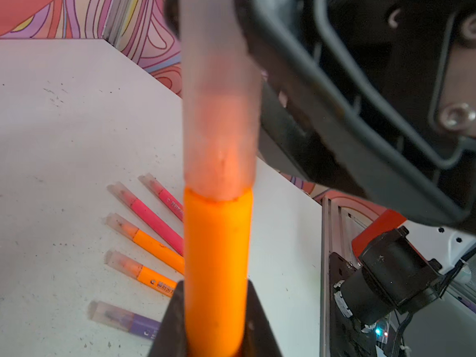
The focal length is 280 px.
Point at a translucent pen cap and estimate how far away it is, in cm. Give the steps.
Pixel: (121, 262)
Edge pixels: (105, 255), (140, 272)
Size in pixels = sqrt((140 - 105)**2 + (272 - 255)**2) = 39 px
Actual size ~ 4.4 cm
Distance = focal length * actual size / size in pixels = 280 * 4.4 / 39 = 31.6 cm
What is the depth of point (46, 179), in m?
0.345
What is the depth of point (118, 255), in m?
0.305
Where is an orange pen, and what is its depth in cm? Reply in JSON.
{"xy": [115, 221], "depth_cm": 33.6}
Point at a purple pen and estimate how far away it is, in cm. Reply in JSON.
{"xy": [107, 314], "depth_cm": 26.2}
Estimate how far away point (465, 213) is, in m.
0.070
